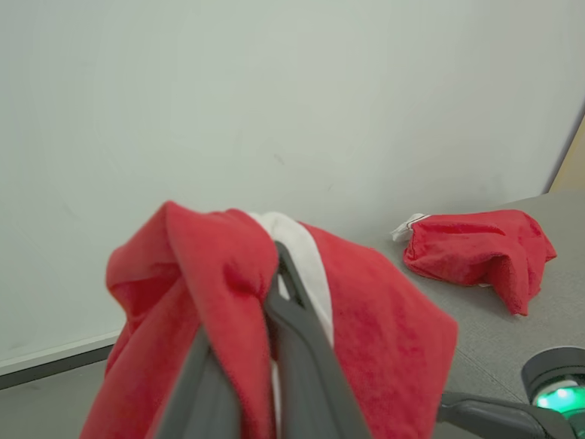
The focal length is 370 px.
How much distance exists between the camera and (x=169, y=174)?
0.67m

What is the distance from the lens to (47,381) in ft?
2.26

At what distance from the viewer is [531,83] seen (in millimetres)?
1275

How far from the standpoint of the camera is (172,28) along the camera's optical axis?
1.882 ft

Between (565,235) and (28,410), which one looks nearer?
(28,410)

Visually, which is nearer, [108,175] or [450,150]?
[108,175]

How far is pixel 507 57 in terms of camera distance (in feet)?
3.71

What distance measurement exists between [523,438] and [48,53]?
2.140 ft

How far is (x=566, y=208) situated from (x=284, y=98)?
0.71 m

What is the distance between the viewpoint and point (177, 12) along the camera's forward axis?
56.7 centimetres

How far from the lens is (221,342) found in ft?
0.23

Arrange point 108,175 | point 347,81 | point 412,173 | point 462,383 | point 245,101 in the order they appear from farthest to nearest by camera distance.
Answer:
point 412,173
point 347,81
point 245,101
point 108,175
point 462,383

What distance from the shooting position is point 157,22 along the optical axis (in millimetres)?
556

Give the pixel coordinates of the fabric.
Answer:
(370, 343)

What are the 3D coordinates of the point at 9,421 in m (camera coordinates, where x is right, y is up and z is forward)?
(-0.522, -0.376, 0.602)

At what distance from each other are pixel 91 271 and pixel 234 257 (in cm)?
69.9

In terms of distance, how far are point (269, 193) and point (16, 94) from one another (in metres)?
0.51

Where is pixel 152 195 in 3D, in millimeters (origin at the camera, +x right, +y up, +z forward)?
(-266, 46, 672)
